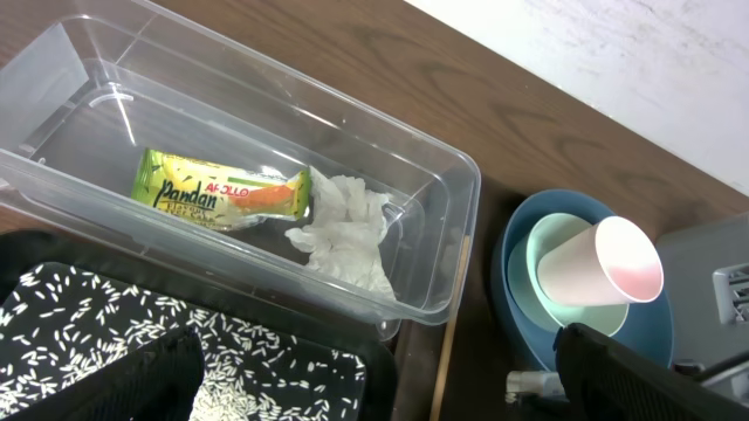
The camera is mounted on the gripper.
In image coordinates, the gripper lies on the following side of the green bowl located at (557,227): left.
Shifting the green bowl located at (557,227) onto where the cup located at (602,270) is means going, along the camera's axes, 0.7 cm right, 3.2 cm down and 6.3 cm back.
